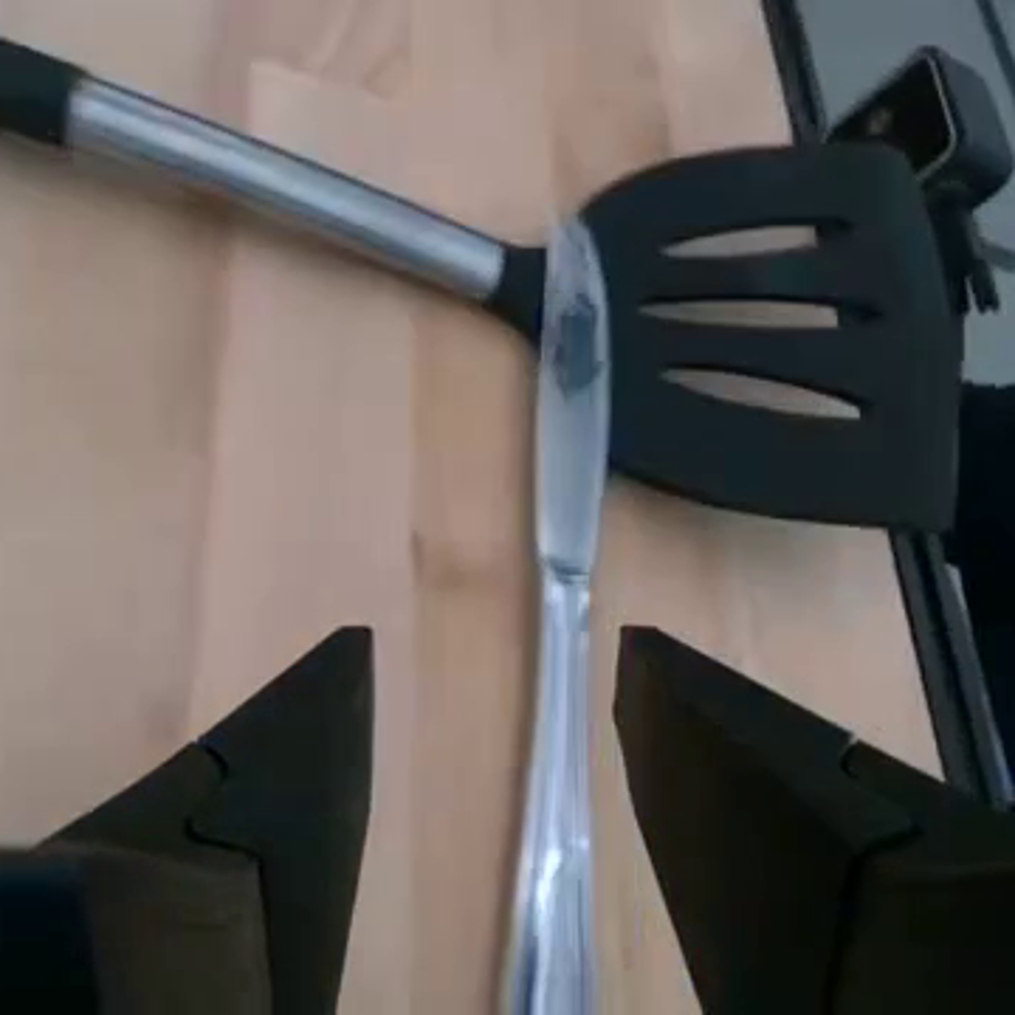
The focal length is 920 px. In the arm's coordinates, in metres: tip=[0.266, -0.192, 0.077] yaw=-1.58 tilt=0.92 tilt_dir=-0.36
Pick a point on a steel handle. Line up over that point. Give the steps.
Steel handle: pixel (562, 802)
Spot straight below the gripper: (295, 802)
Error right in the picture ~ 0.057 m
Error up in the picture ~ 0.003 m
Picture right, in the arm's axes = (cos(yaw), sin(yaw)) = (cos(-1.58), sin(-1.58)) = (-0.009, -1.000)
Picture up, in the arm's axes = (-sin(yaw), cos(yaw)) = (1.000, -0.009)
Move = error right * picture right + error up * picture up = 0.057 * (-0.009, -1.000) + 0.003 * (1.000, -0.009) = (0.002, -0.057) m
New position = tip + move = (0.266, -0.192) + (0.002, -0.057) = (0.268, -0.249) m
Distance to move = sqrt(0.002**2 + (-0.057)**2) = 0.057 m
Lined up already (within 0.02 m)? 0.057 >= 0.02, so no
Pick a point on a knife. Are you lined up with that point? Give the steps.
Knife: pixel (582, 390)
Spot straight below the gripper: (295, 802)
Error right in the picture ~ 0.063 m
Error up in the picture ~ 0.104 m
Picture right, in the arm's axes = (cos(yaw), sin(yaw)) = (cos(-1.58), sin(-1.58)) = (-0.009, -1.000)
Picture up, in the arm's axes = (-sin(yaw), cos(yaw)) = (1.000, -0.009)
Move = error right * picture right + error up * picture up = 0.063 * (-0.009, -1.000) + 0.104 * (1.000, -0.009) = (0.103, -0.064) m
New position = tip + move = (0.266, -0.192) + (0.103, -0.064) = (0.369, -0.256) m
Distance to move = sqrt(0.103**2 + (-0.064)**2) = 0.121 m
Lined up (within 0.02 m)? 0.121 >= 0.02, so no
